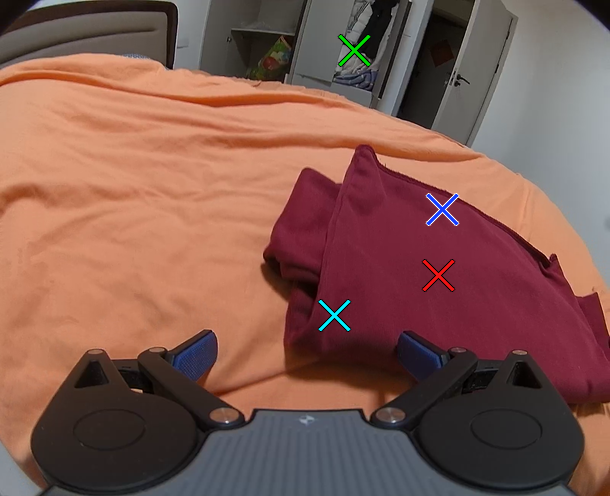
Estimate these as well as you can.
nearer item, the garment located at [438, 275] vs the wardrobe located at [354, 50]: the garment
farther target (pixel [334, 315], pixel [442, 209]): pixel [442, 209]
